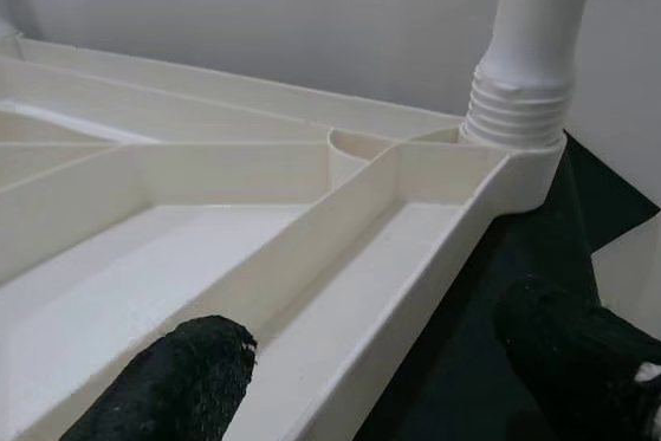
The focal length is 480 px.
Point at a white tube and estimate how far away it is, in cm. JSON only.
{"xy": [522, 91], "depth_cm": 21.7}
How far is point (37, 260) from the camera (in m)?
0.211
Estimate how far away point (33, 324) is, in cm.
18.0
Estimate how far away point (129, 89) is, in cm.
33.3
